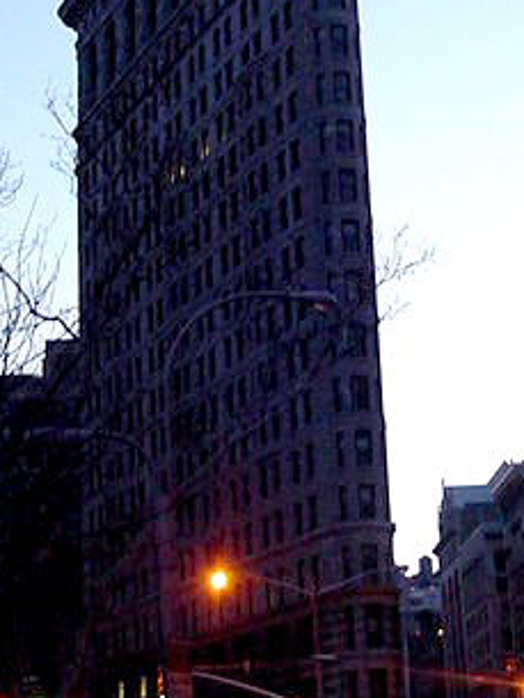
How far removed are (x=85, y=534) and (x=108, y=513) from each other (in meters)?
8.57

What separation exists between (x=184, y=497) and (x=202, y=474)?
404 millimetres

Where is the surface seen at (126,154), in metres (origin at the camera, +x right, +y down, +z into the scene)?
(-1.32, -1.90, 16.41)

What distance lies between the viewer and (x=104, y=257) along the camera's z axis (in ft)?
61.1

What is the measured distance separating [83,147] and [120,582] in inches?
486

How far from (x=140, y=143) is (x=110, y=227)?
960mm

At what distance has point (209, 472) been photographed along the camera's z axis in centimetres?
2299

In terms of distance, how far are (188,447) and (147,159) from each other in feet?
14.5

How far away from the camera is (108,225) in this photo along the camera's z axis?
17.5m

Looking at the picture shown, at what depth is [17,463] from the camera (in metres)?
13.7

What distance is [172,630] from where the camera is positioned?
24741 millimetres

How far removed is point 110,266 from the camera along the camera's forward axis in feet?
53.9

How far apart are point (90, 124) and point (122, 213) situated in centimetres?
483

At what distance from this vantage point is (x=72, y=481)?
47.6ft

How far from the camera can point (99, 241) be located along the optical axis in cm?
1959

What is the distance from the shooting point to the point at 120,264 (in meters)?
16.1

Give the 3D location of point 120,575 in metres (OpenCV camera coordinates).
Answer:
(-2.35, 3.75, 27.85)

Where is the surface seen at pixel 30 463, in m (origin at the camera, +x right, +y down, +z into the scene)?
(-1.90, 0.94, 13.88)
